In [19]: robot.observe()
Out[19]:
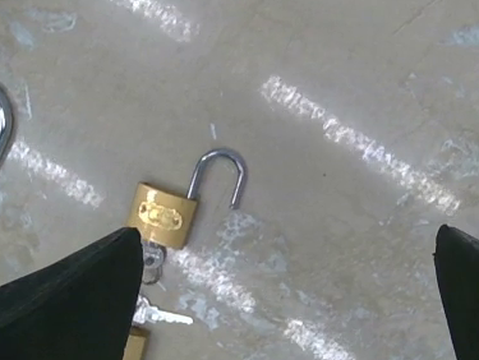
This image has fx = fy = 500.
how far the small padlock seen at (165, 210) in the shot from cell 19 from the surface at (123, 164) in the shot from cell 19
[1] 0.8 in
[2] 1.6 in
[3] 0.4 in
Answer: 2
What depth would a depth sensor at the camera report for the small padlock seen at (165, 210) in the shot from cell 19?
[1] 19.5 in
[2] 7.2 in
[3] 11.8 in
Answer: 3
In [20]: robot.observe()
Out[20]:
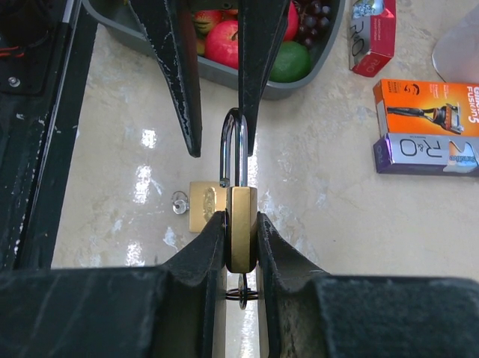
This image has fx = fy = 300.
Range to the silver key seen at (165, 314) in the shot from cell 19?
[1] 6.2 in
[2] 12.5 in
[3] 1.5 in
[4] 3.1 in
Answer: 2
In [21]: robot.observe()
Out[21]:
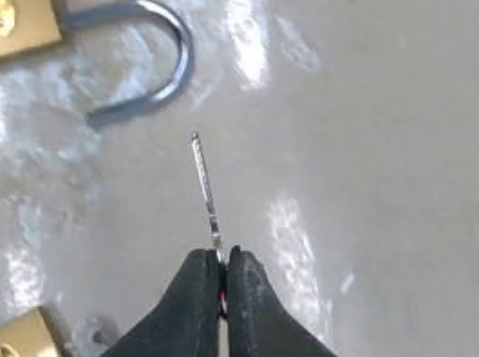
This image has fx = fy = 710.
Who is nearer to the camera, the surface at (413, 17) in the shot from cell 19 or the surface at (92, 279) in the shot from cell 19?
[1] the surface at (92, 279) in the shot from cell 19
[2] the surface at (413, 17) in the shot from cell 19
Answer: 1
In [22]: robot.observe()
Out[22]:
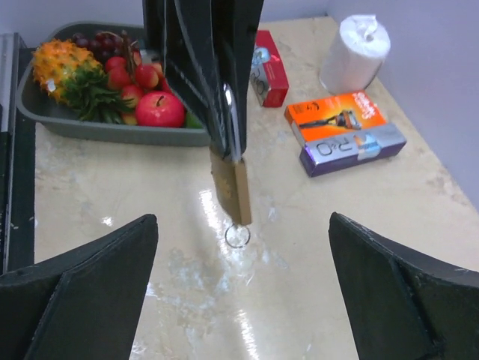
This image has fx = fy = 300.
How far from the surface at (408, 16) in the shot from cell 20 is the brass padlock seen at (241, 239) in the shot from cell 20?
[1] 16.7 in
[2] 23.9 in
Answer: 2
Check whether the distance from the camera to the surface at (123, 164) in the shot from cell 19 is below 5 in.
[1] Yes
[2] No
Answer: 2
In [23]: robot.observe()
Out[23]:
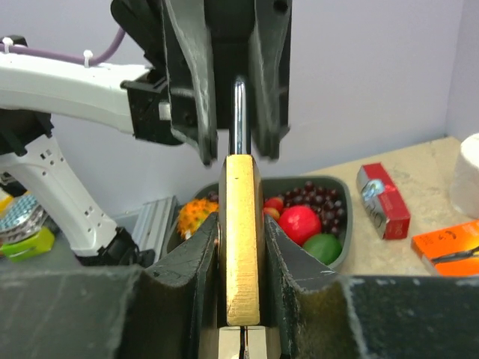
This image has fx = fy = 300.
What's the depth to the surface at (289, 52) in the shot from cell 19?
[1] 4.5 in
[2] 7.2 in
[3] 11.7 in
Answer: 3
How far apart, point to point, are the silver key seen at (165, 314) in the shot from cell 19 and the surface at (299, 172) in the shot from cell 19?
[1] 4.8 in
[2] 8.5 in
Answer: 1
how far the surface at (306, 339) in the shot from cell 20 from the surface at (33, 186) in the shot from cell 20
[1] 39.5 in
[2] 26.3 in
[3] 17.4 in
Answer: 3
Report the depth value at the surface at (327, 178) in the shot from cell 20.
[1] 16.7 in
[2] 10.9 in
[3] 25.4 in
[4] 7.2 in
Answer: 1
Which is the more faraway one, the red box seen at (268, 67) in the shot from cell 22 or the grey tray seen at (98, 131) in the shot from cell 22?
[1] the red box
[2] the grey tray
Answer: 1
